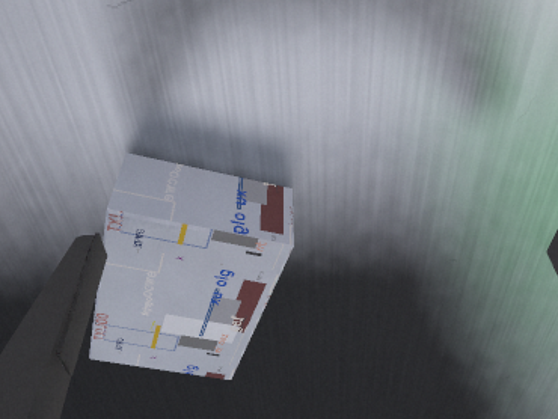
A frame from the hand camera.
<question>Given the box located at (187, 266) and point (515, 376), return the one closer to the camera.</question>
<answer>box located at (187, 266)</answer>
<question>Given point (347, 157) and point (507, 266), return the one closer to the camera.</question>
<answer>point (347, 157)</answer>
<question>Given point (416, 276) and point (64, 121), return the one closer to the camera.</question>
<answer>point (64, 121)</answer>
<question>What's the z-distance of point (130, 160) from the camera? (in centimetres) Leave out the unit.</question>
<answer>14.9</answer>
